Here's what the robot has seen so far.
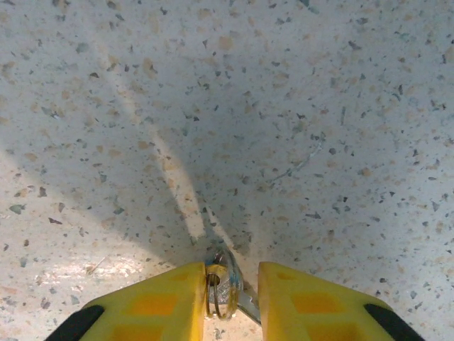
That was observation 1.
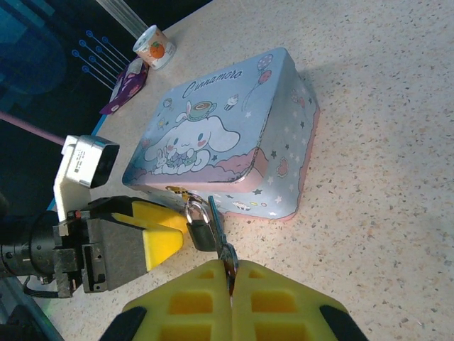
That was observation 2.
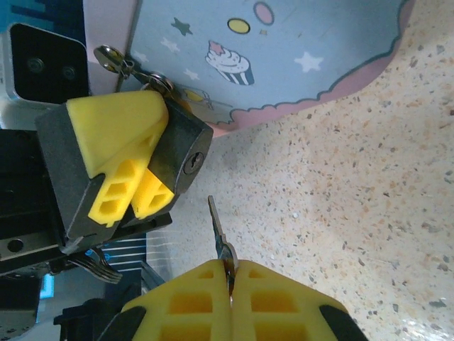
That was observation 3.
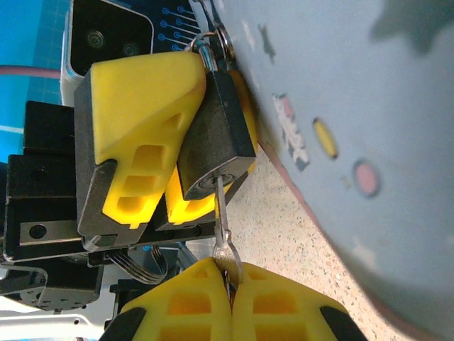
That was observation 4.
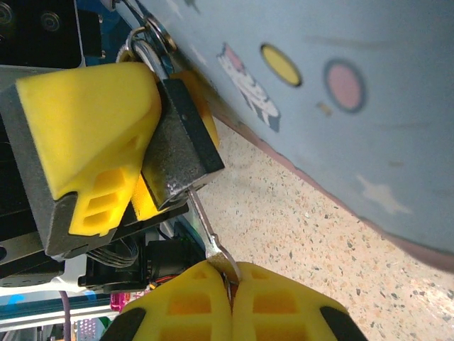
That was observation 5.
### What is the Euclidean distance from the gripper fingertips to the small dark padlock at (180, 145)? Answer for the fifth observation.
4.8 cm.

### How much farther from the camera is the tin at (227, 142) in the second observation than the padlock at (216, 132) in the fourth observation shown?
13.2 cm.

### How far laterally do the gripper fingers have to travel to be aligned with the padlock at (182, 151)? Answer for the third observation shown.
Left by 2.0 cm.

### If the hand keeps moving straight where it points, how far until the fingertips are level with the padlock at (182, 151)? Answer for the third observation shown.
3.5 cm.

